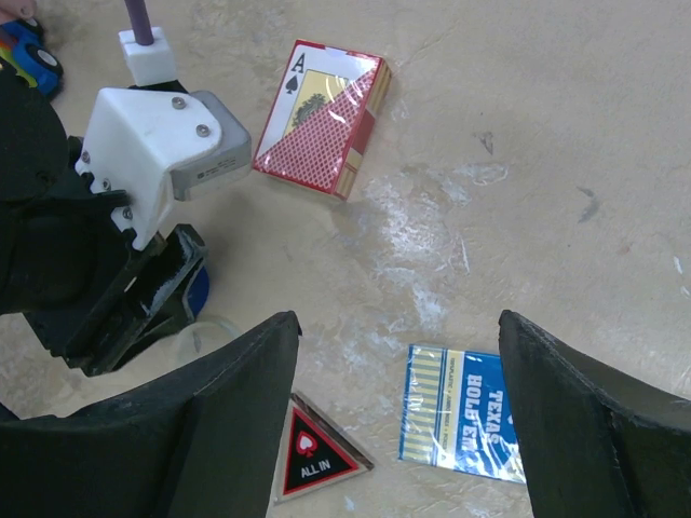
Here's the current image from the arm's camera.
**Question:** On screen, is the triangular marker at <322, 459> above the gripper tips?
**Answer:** no

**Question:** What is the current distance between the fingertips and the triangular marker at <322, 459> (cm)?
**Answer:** 17.6

